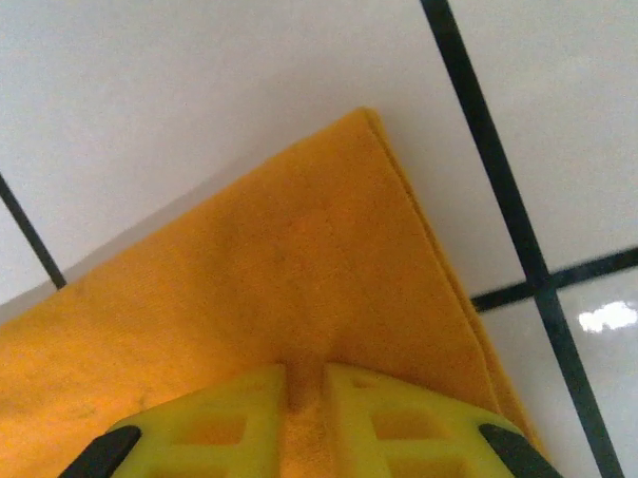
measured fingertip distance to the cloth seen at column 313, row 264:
0.03 metres
